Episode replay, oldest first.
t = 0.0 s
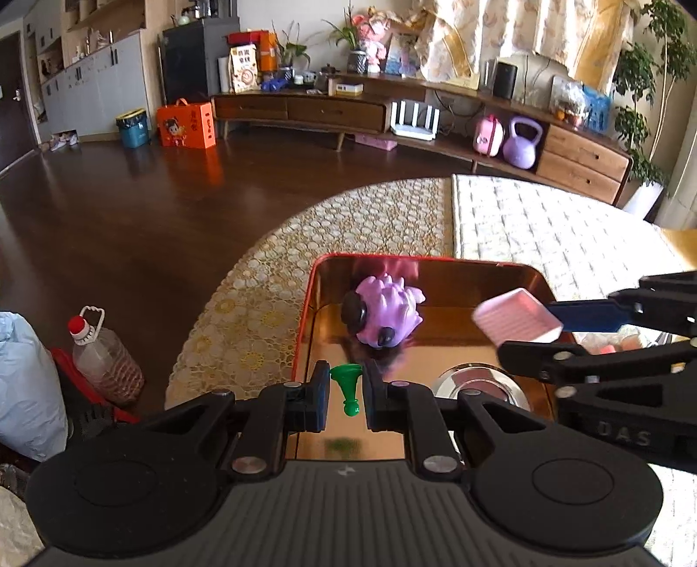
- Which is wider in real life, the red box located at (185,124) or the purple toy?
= red box
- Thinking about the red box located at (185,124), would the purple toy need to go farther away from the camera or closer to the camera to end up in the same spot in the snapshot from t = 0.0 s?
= farther
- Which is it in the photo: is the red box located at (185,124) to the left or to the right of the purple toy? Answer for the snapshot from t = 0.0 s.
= left
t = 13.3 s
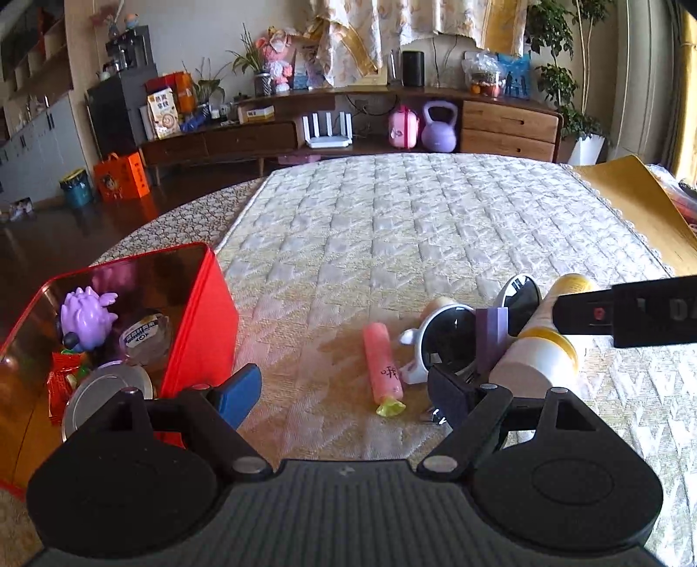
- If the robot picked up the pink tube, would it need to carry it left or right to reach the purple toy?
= left
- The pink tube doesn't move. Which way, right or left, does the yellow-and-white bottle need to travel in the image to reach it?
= left
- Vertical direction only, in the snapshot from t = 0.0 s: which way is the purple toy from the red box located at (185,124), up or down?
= down
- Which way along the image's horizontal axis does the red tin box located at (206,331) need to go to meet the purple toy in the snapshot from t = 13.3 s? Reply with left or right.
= left
